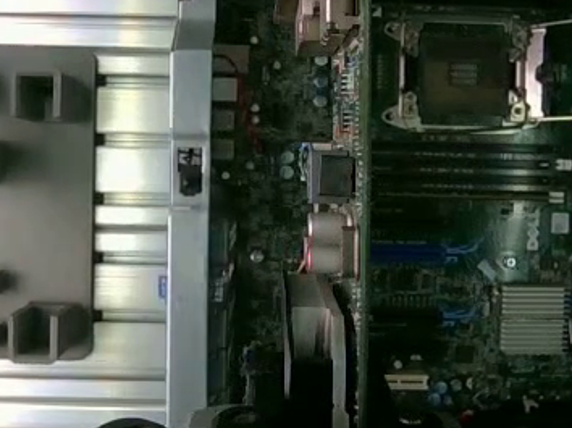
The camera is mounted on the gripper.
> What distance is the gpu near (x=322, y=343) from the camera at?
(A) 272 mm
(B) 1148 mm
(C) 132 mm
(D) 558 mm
C
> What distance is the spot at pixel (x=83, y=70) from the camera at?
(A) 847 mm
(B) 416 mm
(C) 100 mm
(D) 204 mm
B
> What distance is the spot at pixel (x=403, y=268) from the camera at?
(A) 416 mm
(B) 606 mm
A
